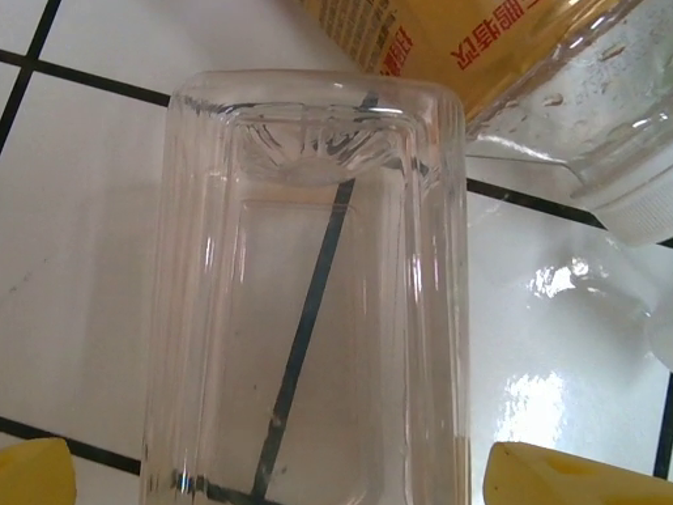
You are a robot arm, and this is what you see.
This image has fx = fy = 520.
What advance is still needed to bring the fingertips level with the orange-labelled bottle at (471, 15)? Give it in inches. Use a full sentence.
Only counting the approach direction, the orange-labelled bottle at (471, 15) is forward of the fingertip plane by 1.5 in.
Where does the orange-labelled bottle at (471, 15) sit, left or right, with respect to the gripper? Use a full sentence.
The orange-labelled bottle at (471, 15) lies to the gripper's right.
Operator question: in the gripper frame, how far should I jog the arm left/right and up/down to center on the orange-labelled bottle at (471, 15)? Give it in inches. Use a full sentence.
Aligning the claw with the orange-labelled bottle at (471, 15) in the gripper's own frame takes 1.4 in to the right and 2.9 in up.
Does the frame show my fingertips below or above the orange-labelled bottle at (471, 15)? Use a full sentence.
The fingertips appear below the orange-labelled bottle at (471, 15) in the frame.
